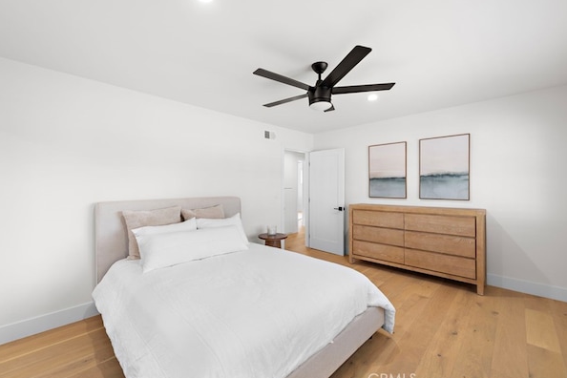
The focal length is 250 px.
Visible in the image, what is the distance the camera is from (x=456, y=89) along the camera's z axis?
286 centimetres

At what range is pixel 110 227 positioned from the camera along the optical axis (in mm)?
2536

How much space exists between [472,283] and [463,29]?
9.31 ft

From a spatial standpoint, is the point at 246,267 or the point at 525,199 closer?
the point at 246,267

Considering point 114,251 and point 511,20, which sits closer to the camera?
point 511,20

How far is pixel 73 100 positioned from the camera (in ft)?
7.95

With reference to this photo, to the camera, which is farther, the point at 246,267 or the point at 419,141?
the point at 419,141

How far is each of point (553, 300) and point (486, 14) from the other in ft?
10.6

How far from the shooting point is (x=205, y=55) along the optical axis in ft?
6.78

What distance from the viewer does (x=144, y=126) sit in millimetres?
2915

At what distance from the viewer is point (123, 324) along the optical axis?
1.62m

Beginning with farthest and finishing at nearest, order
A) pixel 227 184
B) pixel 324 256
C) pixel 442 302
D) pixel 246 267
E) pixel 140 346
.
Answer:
pixel 324 256, pixel 227 184, pixel 442 302, pixel 246 267, pixel 140 346

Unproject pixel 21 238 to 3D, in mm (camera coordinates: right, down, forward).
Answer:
(-2314, 432, 2171)

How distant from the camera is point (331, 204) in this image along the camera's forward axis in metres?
4.81

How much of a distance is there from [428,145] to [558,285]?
7.15 ft

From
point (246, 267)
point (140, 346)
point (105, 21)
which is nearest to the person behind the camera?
point (140, 346)

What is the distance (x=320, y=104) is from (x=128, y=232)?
7.53 ft

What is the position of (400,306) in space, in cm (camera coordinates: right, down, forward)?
(127, 128, 273)

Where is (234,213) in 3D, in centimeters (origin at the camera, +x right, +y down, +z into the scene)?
(-73, 36, 368)

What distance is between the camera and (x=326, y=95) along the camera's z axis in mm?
2081

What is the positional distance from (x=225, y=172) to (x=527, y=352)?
3.62 metres

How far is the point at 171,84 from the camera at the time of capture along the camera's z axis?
2652 millimetres

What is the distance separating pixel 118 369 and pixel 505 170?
4.49m
